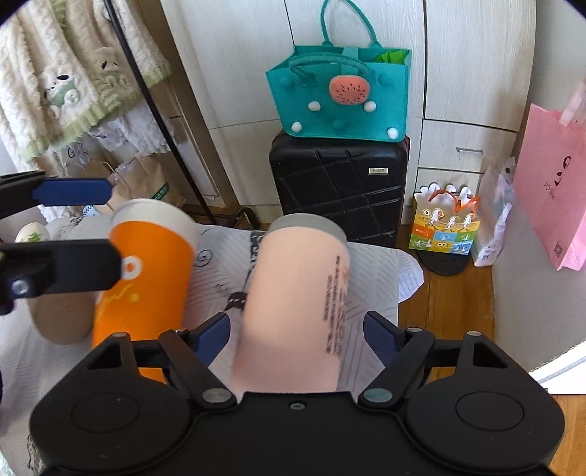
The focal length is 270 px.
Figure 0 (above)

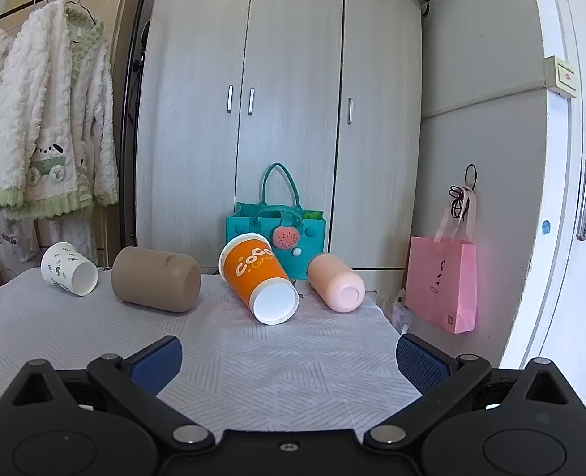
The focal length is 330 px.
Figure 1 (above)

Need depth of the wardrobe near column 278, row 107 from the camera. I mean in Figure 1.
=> 43.5 inches
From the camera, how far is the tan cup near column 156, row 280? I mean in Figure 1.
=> 14.9 inches
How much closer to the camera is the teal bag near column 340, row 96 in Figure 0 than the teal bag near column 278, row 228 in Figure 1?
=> 19.6 inches
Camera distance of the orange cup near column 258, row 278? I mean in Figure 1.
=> 15.9 inches
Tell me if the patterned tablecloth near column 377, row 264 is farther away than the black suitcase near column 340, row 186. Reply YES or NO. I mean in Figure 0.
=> NO
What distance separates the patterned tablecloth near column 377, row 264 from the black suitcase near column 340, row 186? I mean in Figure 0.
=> 19.8 inches
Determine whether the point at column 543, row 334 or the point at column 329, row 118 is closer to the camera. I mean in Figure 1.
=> the point at column 543, row 334
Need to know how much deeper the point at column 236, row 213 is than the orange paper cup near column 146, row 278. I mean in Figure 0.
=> 37.4 inches
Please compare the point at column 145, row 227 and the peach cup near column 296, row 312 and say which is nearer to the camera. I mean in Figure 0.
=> the peach cup near column 296, row 312
